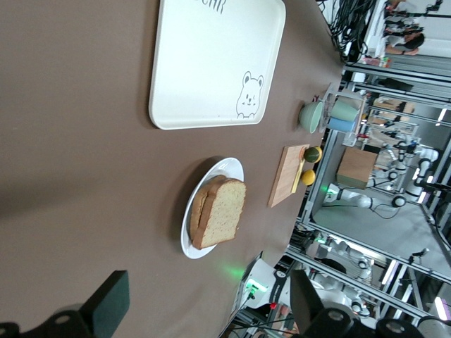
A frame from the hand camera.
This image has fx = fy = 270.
[request] Gripper needs clearance from the plate at x=188, y=239. Right or left?
[reply] right
[request] Is the bread at x=220, y=210 within 20 centimetres of the gripper fingertips along a straight line?
[reply] No.
